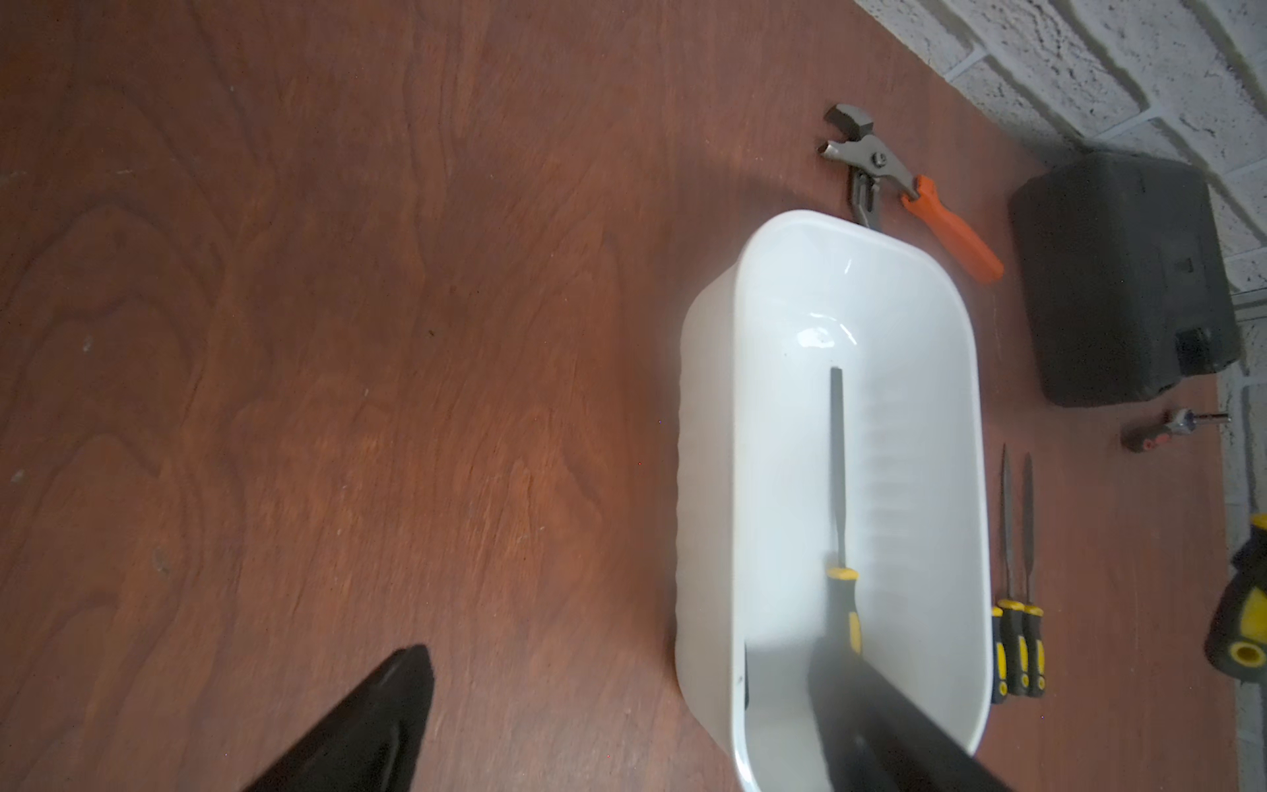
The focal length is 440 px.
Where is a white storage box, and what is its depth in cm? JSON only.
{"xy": [829, 295], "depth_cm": 27.2}
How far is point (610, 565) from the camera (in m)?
0.219
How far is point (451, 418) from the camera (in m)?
0.196
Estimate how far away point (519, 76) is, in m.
0.226
